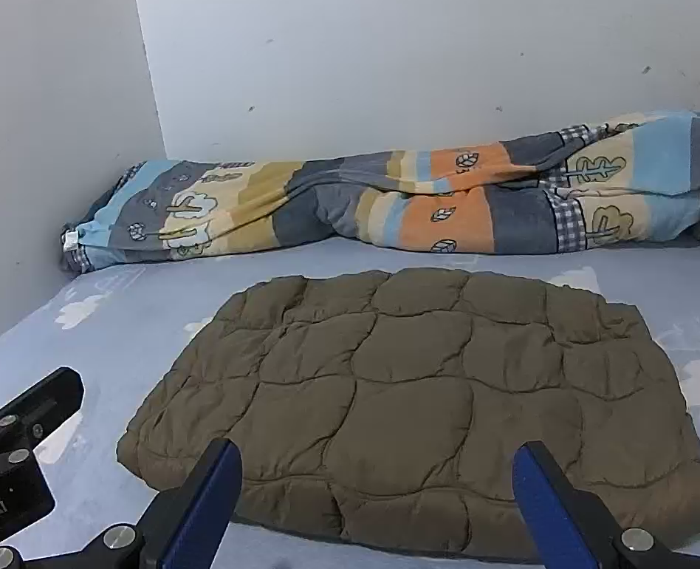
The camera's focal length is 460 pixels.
Give an estimate of the distance between the point at [88, 329] and the point at [57, 144]. In metres, please. Just the number.
0.60
What's the depth of the point at [25, 358] in this frame? In metres, please. Just the number.
0.70
Between the point at [291, 236] and the point at [25, 358], how far is it? In metres, please. Just the number.
0.60
Would you say the point at [104, 206] or the point at [88, 329] is farther from the camera?
point at [104, 206]
Work out whether the point at [207, 179] or the point at [291, 236] is the more distant one.
point at [207, 179]
What is the distance between the camera and the point at [147, 251]? In metres, please. Just the number.
0.98
